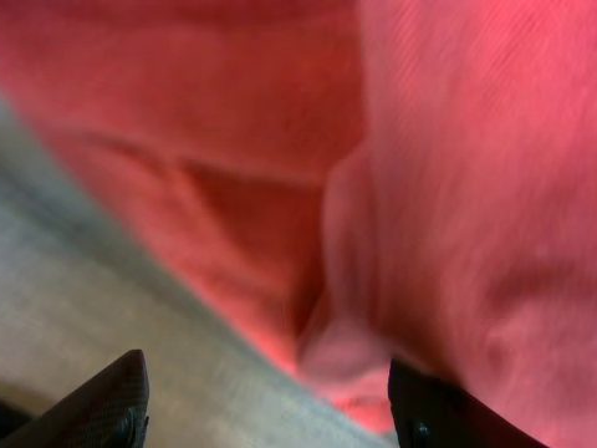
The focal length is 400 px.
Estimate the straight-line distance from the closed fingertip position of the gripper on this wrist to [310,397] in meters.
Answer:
0.058

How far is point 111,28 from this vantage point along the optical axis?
0.290 ft

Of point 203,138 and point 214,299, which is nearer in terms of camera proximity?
point 203,138

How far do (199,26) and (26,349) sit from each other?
0.126 metres

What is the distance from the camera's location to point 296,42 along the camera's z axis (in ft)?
0.295

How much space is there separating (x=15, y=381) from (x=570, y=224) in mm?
191

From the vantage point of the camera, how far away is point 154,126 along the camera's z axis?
0.319ft

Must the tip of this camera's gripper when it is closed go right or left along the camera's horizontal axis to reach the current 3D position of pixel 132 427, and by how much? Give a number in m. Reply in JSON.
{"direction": "left", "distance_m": 0.029}

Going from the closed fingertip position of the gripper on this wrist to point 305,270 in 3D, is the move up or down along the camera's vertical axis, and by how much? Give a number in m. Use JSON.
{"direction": "up", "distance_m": 0.021}

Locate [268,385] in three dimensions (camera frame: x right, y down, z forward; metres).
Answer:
(-0.011, 0.057, 0.143)

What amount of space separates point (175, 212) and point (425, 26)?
2.99 inches

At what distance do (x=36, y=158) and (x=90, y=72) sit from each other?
0.031 m

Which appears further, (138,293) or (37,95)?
(138,293)

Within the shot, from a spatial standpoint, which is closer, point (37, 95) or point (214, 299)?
point (37, 95)

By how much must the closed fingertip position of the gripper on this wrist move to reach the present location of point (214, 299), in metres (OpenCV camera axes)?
(-0.021, -0.011, 0.030)

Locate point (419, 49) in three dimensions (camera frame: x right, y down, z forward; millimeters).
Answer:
(26, -38, 89)

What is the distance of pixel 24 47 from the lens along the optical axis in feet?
0.297

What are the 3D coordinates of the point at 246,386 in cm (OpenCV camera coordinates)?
(-1.9, 5.8, 14.3)

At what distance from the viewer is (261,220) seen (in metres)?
0.111

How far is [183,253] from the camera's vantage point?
117mm

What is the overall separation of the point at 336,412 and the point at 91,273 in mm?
99

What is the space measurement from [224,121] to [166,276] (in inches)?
2.10

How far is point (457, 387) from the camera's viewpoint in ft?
0.247

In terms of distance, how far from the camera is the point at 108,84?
9.3 centimetres

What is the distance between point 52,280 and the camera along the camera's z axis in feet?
0.407
